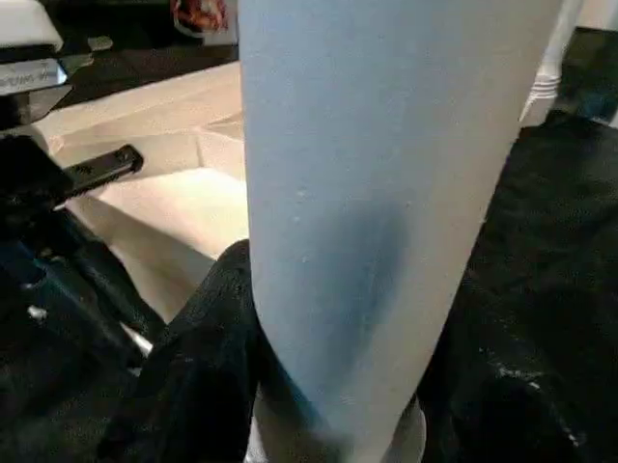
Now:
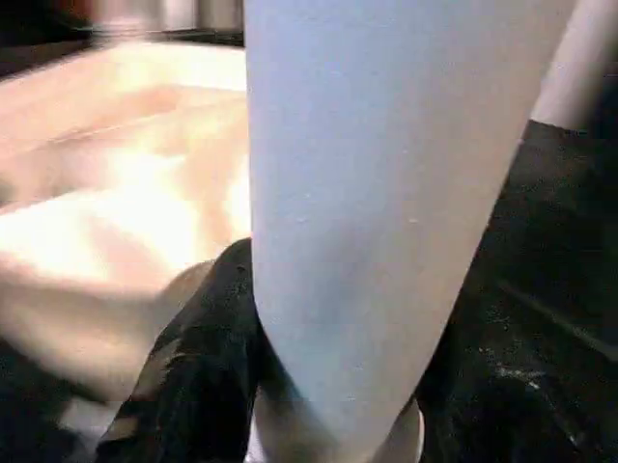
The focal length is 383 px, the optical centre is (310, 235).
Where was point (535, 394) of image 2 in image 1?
on the gripper
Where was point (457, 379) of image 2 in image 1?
on the gripper
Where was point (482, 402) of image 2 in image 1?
on the gripper
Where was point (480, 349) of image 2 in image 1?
on the gripper
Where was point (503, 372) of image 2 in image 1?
on the gripper
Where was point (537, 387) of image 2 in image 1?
on the gripper
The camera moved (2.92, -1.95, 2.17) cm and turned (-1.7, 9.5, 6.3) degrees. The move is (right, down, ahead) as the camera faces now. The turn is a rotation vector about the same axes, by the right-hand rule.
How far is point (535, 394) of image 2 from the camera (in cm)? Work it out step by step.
In image 1: it moves with the camera, so can't triangulate
Estimated depth ≈ 5.8 cm
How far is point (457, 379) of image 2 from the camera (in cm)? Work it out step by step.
In image 1: it moves with the camera, so can't triangulate
Estimated depth ≈ 7.1 cm
